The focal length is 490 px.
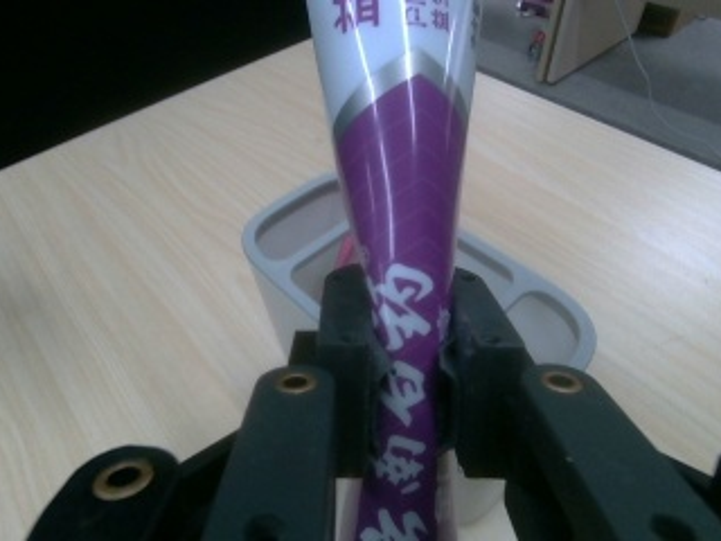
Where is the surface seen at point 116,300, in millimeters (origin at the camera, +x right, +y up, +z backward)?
(-175, -22, -347)

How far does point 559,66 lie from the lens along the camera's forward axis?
65.08 inches

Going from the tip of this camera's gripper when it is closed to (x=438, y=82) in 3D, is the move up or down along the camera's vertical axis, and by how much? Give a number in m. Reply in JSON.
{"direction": "up", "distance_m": 0.039}

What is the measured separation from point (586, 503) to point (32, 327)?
0.380m

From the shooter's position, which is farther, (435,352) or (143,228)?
(143,228)

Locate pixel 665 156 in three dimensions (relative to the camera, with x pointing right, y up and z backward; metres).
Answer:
(0.266, 0.099, -0.428)

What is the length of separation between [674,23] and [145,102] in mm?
2010

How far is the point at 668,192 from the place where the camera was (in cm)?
39.7

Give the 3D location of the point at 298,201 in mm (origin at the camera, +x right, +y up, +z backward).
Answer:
(-31, 34, -243)

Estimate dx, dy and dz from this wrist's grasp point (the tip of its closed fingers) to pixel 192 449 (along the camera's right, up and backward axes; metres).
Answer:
(-0.102, -0.095, -0.162)

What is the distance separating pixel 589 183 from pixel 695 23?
2.030 meters

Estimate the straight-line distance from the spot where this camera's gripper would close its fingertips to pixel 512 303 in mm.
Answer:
104

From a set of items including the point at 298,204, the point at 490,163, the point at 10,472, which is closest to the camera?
the point at 298,204

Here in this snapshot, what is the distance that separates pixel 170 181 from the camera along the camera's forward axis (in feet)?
1.425

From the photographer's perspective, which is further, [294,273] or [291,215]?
[291,215]

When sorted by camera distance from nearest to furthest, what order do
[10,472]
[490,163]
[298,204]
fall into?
[298,204], [10,472], [490,163]

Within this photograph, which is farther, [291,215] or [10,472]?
[10,472]

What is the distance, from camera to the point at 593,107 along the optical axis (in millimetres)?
1552

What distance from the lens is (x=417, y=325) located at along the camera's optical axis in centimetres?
8.5

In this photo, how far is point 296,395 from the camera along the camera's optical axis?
0.066m

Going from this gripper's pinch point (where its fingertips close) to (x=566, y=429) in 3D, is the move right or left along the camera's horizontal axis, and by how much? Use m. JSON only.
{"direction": "right", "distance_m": 0.018}

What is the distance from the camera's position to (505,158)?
0.434m

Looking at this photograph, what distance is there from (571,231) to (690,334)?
10.6cm

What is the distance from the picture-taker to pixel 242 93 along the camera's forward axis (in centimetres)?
53.0

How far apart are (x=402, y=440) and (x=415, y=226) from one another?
0.121ft

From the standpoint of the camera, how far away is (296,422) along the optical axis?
0.061 metres

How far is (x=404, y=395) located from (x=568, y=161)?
15.87 inches
